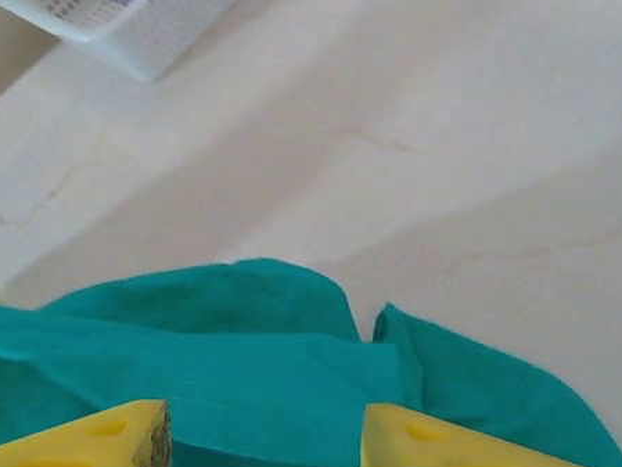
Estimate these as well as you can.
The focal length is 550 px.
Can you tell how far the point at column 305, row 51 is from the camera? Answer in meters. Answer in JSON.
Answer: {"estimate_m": 0.534}
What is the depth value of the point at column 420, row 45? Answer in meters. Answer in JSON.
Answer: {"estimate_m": 0.504}
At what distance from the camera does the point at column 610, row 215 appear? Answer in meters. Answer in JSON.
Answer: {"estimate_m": 0.386}
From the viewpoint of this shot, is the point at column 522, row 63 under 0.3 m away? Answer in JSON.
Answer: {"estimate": false}
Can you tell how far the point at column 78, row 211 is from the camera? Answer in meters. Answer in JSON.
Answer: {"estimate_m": 0.499}
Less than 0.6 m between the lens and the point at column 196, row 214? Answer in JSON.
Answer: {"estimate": true}
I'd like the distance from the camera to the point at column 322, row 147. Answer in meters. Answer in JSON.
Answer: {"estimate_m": 0.470}
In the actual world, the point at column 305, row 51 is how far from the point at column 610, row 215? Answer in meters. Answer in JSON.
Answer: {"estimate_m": 0.304}
